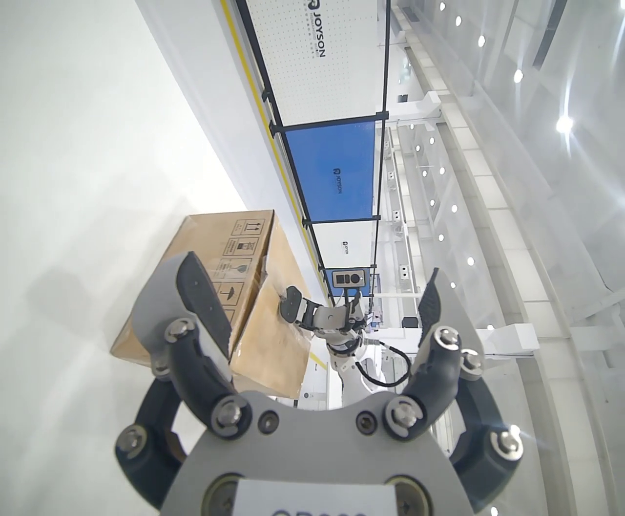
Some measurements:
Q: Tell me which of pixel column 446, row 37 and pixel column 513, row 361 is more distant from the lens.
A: pixel column 446, row 37
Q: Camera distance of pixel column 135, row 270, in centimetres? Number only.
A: 31
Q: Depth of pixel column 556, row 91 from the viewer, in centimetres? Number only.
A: 374
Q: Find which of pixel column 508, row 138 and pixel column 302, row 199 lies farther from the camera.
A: pixel column 508, row 138
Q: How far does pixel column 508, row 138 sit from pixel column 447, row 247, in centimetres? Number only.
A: 299
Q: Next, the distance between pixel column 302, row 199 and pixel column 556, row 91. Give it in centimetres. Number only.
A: 512
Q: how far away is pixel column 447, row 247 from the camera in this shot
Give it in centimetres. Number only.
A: 671
